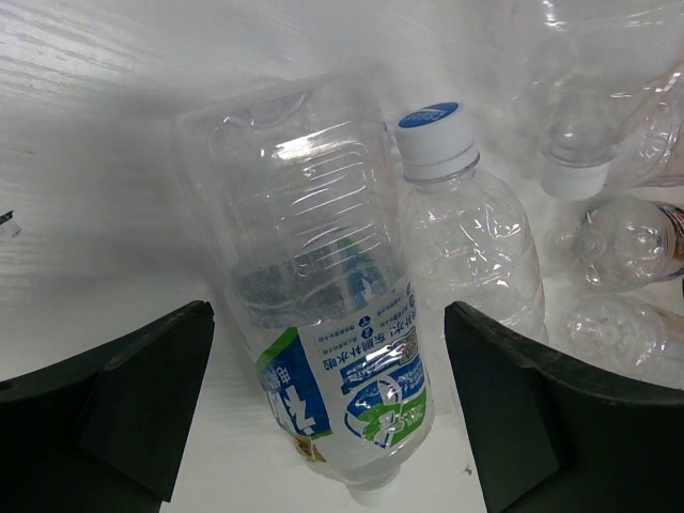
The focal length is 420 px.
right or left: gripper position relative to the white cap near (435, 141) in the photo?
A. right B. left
B.
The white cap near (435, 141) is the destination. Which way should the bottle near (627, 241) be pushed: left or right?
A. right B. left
B.
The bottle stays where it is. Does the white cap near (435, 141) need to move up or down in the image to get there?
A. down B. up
A.
